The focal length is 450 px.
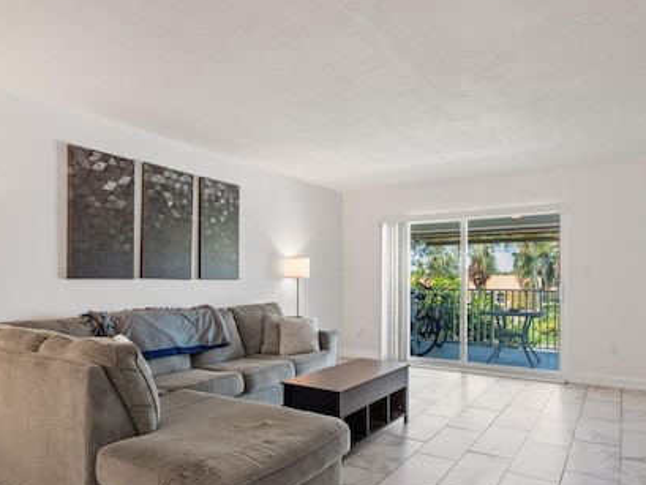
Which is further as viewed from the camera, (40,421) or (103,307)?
(103,307)

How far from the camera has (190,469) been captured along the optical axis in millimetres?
1642

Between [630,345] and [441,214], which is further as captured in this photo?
[441,214]

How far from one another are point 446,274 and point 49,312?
4.41 m

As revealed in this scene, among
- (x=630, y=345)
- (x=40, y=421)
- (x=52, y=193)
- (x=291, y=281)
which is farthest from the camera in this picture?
(x=291, y=281)

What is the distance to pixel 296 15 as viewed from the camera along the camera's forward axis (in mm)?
2238

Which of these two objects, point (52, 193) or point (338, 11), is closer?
point (338, 11)

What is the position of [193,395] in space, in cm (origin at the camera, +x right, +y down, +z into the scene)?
(-77, 94, 275)

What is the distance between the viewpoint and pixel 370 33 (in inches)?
93.6

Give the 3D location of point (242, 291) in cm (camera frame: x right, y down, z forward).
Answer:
(-86, 55, 498)

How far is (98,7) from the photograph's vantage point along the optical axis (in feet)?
7.39

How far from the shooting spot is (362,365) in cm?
364

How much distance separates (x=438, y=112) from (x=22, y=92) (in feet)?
9.51

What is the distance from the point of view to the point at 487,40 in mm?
2378

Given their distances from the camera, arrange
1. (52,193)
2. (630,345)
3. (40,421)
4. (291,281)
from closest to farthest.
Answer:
(40,421)
(52,193)
(630,345)
(291,281)

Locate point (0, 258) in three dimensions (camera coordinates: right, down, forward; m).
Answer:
(-2.13, 0.12, 3.21)

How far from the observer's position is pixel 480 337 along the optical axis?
5.69 metres

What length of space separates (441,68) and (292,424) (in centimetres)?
217

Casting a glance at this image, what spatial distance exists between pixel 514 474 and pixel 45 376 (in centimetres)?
258

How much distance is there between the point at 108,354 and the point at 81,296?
1811 mm

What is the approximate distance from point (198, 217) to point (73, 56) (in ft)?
6.46

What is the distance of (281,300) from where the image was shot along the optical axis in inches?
216

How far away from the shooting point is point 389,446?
10.0ft
